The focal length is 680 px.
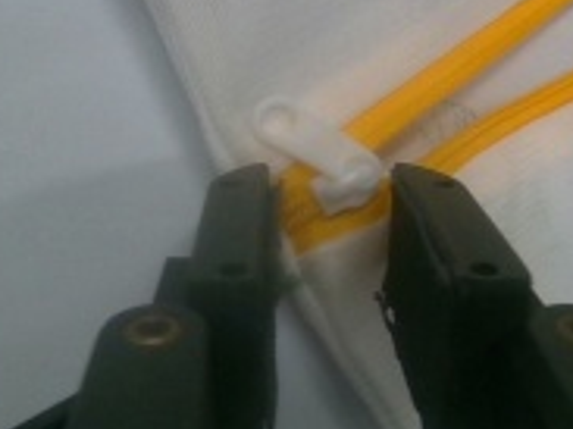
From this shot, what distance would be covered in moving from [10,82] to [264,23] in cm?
4.2

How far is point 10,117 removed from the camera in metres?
0.104

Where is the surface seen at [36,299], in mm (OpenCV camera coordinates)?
(-38, 13, 101)

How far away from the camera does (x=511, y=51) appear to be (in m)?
0.142

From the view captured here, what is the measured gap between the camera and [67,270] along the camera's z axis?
10.3cm

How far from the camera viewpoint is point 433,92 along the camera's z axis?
126 mm

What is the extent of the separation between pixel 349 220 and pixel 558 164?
60 millimetres

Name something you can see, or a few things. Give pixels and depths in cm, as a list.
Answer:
- yellow zipper (499, 36): 13.7 cm

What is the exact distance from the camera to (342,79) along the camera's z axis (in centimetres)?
12.1

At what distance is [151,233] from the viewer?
108mm

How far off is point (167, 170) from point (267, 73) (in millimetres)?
23

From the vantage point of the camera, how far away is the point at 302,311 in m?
0.104

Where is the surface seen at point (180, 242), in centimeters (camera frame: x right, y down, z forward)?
(-1.7, 0.4, 10.9)

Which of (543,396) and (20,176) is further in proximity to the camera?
(20,176)

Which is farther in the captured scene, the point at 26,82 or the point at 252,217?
the point at 26,82

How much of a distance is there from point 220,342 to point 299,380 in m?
0.033

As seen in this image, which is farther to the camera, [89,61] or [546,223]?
[546,223]

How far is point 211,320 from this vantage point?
0.073 metres
